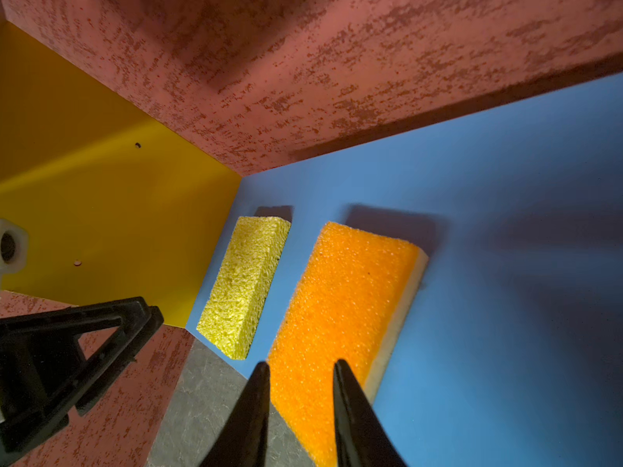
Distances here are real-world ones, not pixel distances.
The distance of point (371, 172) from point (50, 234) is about 29.4 centimeters.
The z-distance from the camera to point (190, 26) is 25.3 centimeters.
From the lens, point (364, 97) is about 26.8 centimeters away.
